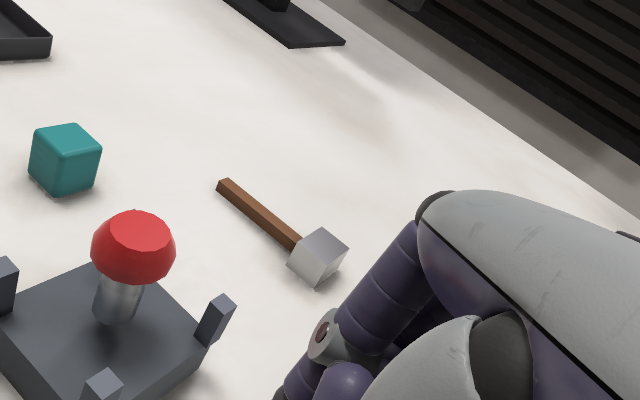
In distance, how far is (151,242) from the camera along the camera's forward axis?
0.335m

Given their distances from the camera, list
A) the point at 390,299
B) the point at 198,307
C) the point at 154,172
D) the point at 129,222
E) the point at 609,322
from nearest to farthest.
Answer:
the point at 609,322
the point at 390,299
the point at 129,222
the point at 198,307
the point at 154,172

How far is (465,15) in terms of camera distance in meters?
2.410

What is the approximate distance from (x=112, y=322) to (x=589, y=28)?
2372 millimetres

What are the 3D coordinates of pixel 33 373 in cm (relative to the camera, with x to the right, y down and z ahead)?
(-19.7, 11.9, 34.8)

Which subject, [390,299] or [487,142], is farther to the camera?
[487,142]

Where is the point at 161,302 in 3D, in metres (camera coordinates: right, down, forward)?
(-0.135, 0.087, 0.431)

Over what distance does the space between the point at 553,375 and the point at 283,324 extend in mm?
485

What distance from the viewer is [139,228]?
340mm

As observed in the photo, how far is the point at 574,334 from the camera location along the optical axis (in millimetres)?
66

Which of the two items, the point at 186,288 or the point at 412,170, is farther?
the point at 412,170

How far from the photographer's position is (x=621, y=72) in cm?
218.4

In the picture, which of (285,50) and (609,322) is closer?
(609,322)

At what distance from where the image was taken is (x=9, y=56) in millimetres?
668

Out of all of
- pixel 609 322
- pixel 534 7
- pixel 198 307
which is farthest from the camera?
pixel 534 7

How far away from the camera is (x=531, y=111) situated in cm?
249.1

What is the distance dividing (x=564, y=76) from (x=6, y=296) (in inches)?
94.72

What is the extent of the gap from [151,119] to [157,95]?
74 millimetres

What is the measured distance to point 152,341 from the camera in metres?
0.399

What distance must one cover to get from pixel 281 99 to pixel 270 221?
1.320 ft

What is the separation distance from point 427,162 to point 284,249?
20.24 inches

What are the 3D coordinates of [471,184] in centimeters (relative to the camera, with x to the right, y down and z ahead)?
(31.8, -3.2, 106.1)

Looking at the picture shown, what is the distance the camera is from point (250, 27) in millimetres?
1199
